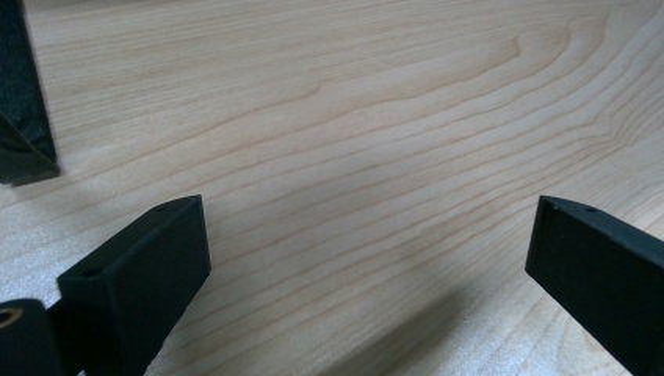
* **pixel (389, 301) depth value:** 0.136 m.
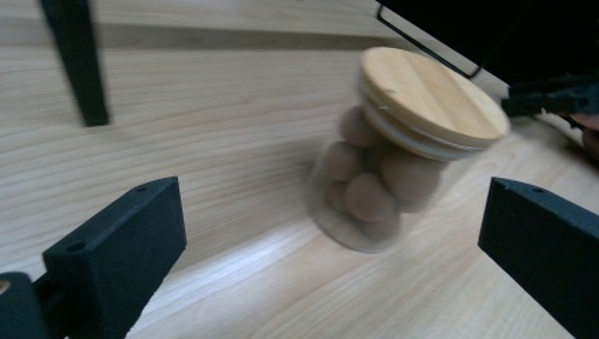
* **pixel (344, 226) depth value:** 0.202 m.
